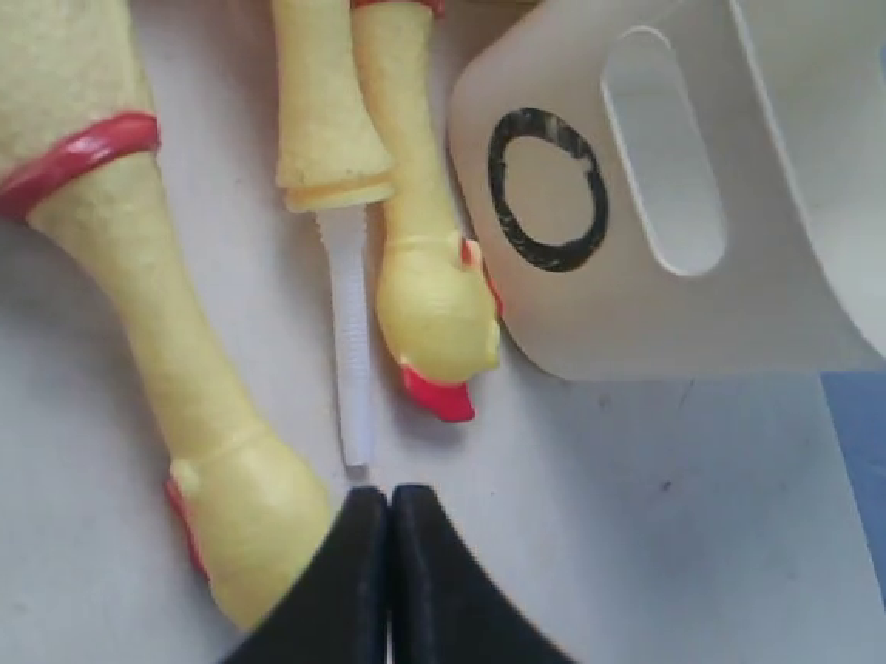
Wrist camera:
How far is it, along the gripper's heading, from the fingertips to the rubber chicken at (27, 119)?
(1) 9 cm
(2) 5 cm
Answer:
1
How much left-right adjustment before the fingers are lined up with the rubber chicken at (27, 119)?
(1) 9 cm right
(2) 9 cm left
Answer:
2
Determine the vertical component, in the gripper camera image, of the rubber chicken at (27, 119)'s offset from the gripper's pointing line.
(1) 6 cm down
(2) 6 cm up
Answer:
2
